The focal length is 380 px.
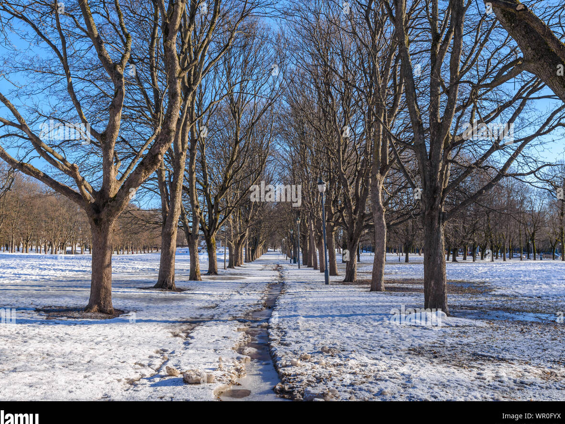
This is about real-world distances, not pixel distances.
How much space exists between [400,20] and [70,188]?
29.0ft

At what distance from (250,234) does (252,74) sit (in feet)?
99.7

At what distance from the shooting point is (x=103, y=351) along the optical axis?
5469 millimetres

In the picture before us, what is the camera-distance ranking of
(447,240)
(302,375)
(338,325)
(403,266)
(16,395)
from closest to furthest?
1. (16,395)
2. (302,375)
3. (338,325)
4. (447,240)
5. (403,266)

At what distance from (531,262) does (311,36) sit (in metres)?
38.2

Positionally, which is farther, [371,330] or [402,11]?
[402,11]

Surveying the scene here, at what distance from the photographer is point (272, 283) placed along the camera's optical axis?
1962cm

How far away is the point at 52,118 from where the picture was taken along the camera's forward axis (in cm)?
1049

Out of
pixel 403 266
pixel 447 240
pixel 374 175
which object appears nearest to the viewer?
pixel 374 175

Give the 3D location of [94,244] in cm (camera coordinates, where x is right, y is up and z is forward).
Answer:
(-446, -76, 891)

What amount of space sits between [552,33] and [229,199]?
88.3 feet

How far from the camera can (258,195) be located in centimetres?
3467

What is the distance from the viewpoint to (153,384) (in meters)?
4.14

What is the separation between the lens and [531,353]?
219 inches

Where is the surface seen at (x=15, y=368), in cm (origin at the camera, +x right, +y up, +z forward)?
(-317, -186, 444)

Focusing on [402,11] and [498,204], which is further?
[498,204]

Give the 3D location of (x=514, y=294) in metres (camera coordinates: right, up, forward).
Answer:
(8.80, -3.15, 14.57)

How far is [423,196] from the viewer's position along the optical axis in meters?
8.95

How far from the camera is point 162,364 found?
502cm

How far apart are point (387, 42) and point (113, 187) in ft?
40.5

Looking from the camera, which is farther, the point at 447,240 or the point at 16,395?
the point at 447,240

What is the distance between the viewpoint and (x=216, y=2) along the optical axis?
13.0 meters

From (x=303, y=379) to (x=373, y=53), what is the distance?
37.1 feet
